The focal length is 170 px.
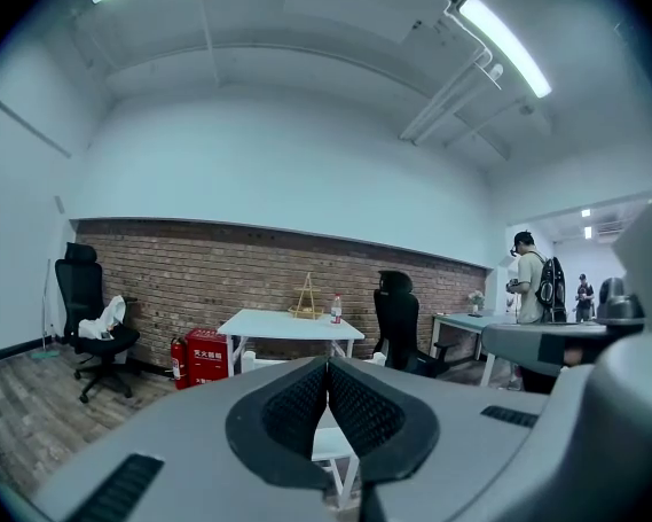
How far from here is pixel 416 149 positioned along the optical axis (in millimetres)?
1803

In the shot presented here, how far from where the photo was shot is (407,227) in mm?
1648

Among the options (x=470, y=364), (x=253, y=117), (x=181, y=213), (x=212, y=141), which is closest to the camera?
(x=181, y=213)

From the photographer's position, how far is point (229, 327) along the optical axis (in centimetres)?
82.0

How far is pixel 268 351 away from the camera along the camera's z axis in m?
1.333

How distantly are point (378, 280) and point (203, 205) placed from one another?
1690mm

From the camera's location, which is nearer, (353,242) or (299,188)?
(299,188)

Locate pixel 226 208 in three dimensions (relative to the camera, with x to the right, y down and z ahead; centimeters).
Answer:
(-78.7, -42.7, 124.4)

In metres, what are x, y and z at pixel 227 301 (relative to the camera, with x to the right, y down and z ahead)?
(-0.815, 0.326, 1.295)

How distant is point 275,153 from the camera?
1376 mm

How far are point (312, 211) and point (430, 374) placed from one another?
1.566m

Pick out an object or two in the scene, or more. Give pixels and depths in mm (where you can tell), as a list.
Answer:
- desk [291,324]: 1041 mm
- person [535,278]
- chair [334,442]

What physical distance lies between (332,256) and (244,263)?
0.766 m

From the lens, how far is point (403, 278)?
1125mm

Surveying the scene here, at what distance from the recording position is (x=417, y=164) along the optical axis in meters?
1.779

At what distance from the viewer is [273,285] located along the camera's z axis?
55.30 inches

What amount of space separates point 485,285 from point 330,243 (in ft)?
8.349

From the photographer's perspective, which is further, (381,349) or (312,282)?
(312,282)
